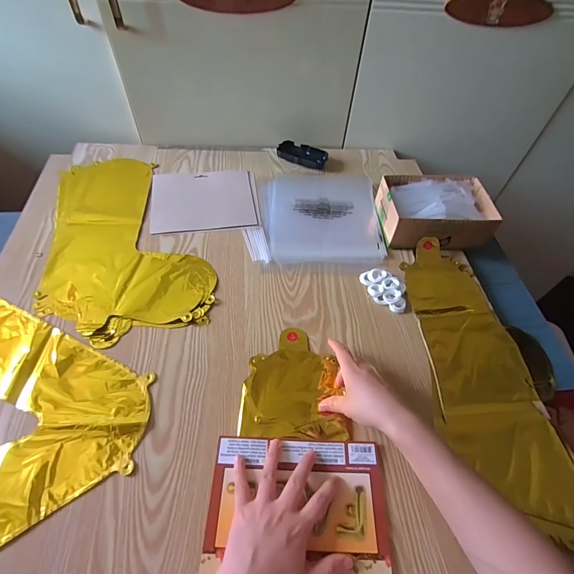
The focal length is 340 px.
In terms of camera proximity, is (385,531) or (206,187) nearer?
(385,531)

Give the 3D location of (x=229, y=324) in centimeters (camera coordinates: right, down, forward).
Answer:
(-8.6, 5.6, 51.3)

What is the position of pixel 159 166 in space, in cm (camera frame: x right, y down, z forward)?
(-27.3, -25.9, 73.3)

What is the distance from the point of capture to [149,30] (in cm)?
61.4

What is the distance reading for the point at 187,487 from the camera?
1.269ft

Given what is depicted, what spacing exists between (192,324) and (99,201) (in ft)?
1.136

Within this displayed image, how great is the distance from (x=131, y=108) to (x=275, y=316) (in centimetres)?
55.6

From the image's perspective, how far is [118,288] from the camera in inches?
21.16

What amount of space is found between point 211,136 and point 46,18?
0.342 meters

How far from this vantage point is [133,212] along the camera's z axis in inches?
25.49

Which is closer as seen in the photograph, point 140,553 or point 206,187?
point 140,553

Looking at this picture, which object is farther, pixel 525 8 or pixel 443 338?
pixel 525 8

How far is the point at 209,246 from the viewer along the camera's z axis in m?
0.605

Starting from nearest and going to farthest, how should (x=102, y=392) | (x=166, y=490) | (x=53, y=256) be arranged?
(x=166, y=490), (x=102, y=392), (x=53, y=256)

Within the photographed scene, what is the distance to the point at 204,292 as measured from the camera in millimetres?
543

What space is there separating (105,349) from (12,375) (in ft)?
0.373

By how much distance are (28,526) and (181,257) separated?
38.9 cm

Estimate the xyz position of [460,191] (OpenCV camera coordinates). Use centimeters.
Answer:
(31.3, -17.3, 61.6)

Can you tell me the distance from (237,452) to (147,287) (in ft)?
0.946

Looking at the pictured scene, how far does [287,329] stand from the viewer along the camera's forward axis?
51.2 cm

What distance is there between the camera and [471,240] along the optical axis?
609 millimetres

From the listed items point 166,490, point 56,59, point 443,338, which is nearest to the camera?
point 166,490

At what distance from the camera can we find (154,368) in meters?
0.469
